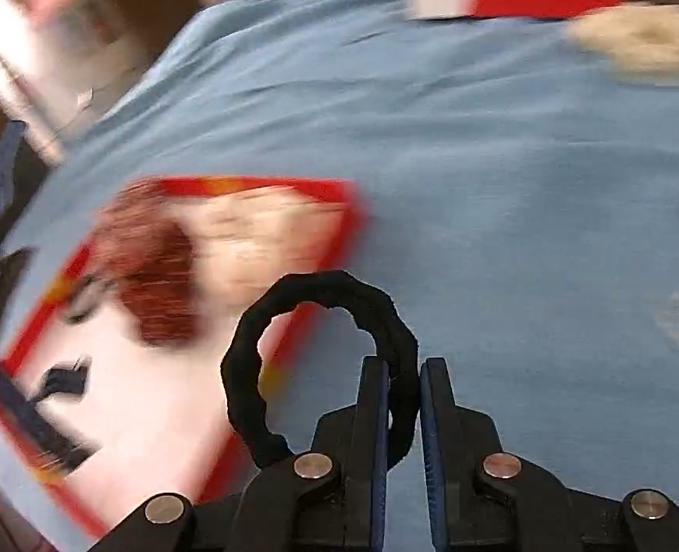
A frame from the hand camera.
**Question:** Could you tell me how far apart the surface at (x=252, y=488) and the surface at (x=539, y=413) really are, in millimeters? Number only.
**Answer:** 169

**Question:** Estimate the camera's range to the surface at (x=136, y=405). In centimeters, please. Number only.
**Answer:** 29.3

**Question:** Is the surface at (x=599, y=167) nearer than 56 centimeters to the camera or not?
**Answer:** yes

